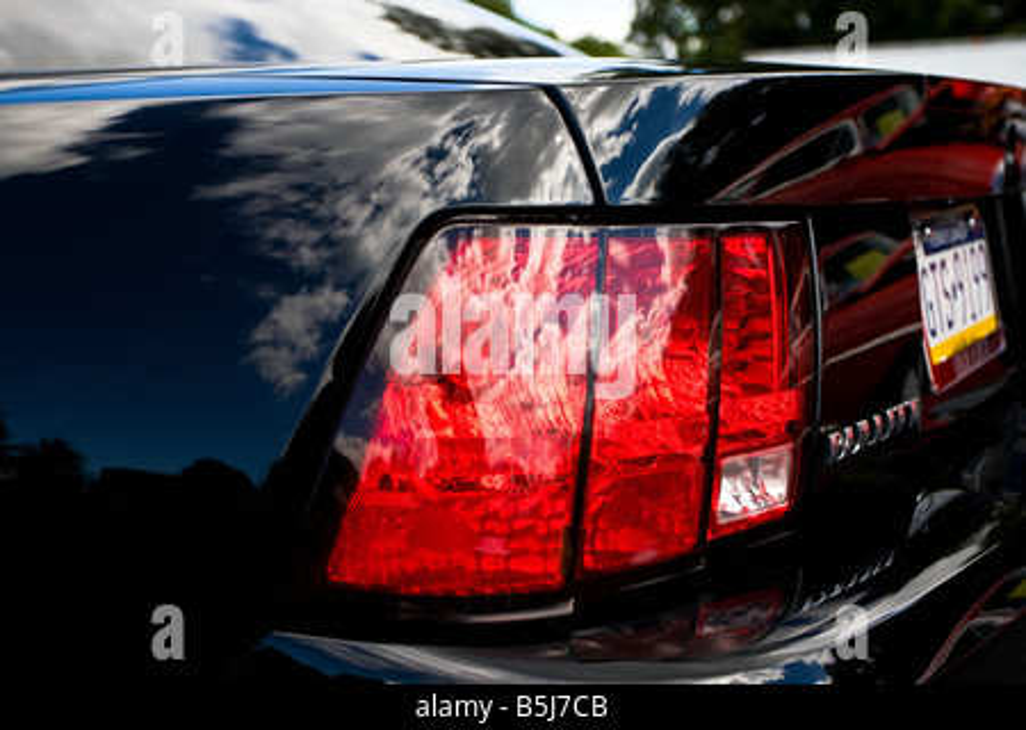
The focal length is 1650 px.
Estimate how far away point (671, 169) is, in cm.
115.9
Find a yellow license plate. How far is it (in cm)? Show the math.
Location: (956, 293)
Opposite edges: (951, 211), (961, 377)
Apparent size = √((961 − 951)² + (377 − 211)²) = 166 px
True size ≈ 15.3 cm
Distance from the camera = focal length × true size ÷ apparent size = 1650 × 15.3 ÷ 166 = 152.1 cm
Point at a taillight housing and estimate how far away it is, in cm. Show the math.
Location: (573, 407)
Opposite edges: (340, 503), (810, 306)
Apparent size = √((810 − 340)² + (503 − 306)²) = 510 px
True size ≈ 35.6 cm
Distance from the camera = focal length × true size ÷ apparent size = 1650 × 35.6 ÷ 510 = 115.2 cm
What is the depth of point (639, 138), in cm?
116.1
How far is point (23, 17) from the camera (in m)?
1.620
